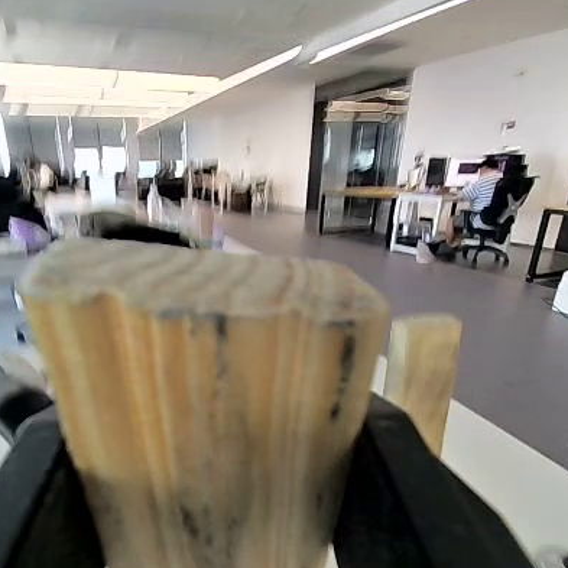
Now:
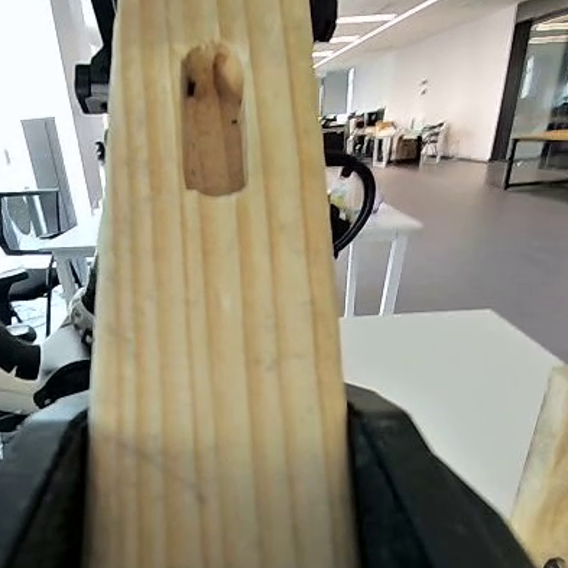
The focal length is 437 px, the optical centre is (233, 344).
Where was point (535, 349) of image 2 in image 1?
hidden
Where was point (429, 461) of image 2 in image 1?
on the gripper
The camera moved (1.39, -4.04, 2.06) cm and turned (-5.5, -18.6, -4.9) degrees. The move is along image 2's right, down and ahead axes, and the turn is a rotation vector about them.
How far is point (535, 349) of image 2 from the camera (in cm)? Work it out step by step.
Same point in image 1: hidden, so can't triangulate
Estimated depth ≈ 65.4 cm
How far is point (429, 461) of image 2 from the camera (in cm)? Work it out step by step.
Same point in image 1: it moves with the camera, so can't triangulate
Estimated depth ≈ 6.6 cm
